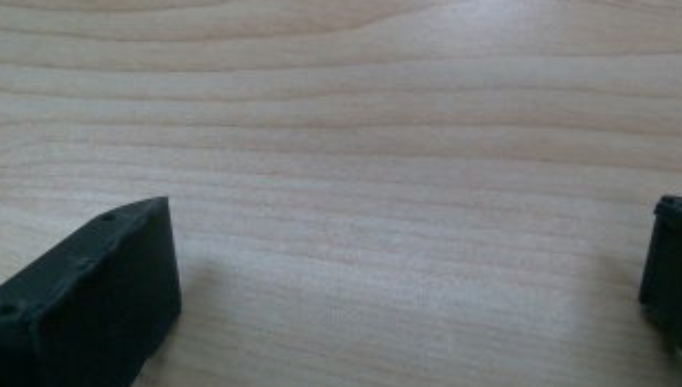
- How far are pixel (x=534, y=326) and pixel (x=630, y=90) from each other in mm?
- 67 mm
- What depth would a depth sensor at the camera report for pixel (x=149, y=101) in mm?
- 122 mm
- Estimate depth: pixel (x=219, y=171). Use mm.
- 112 mm
